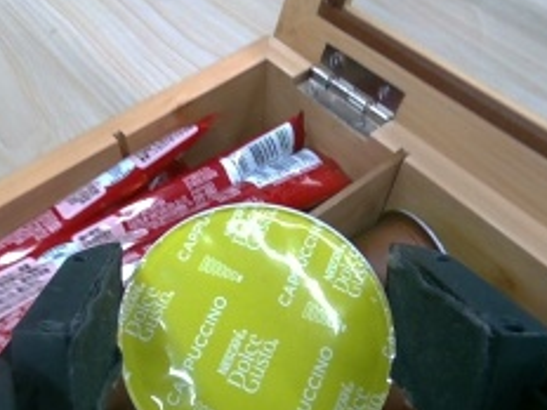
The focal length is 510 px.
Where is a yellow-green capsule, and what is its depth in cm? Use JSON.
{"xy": [255, 342], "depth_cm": 8.3}
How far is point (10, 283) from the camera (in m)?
0.14
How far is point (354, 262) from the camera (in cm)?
8.6
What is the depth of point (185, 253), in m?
0.09
